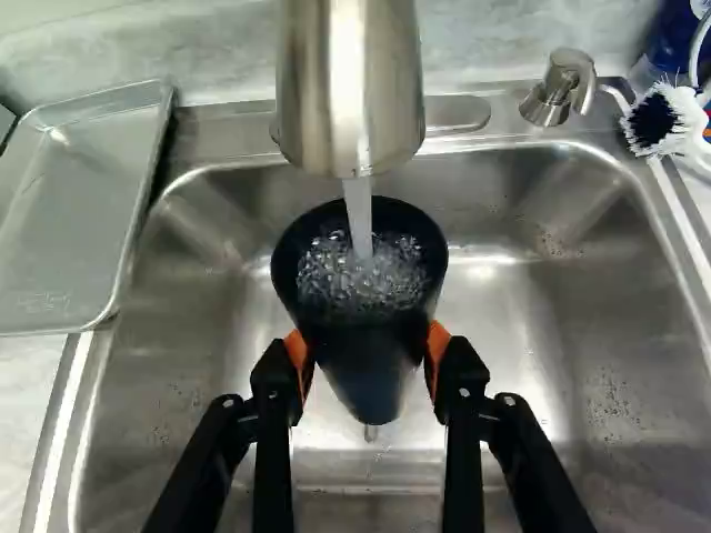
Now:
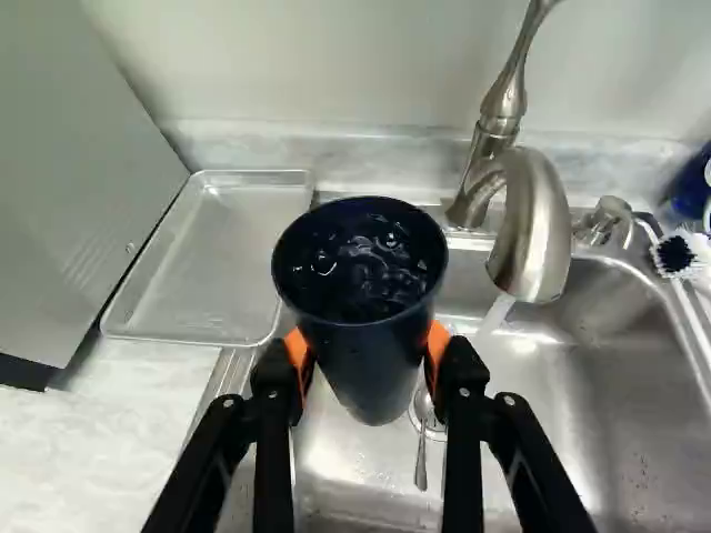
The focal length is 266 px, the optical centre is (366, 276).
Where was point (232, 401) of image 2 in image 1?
on the gripper
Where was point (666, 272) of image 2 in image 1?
[640, 148]
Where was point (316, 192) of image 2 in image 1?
[181, 110]
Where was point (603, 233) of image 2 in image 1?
[560, 106]
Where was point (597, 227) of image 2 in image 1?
[552, 98]
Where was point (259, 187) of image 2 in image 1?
[109, 116]
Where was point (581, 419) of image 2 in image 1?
[543, 342]
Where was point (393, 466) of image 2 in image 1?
[339, 424]
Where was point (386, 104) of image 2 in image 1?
out of view
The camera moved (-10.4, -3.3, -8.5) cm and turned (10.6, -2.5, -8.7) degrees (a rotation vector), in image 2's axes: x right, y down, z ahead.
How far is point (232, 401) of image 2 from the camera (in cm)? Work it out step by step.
Match in image 1: it moves with the camera, so can't triangulate
Depth: about 12.0 cm
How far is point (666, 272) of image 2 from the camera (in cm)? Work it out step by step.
Match in image 1: (640, 148)
Lens distortion: too large to triangulate
Depth: about 35.4 cm
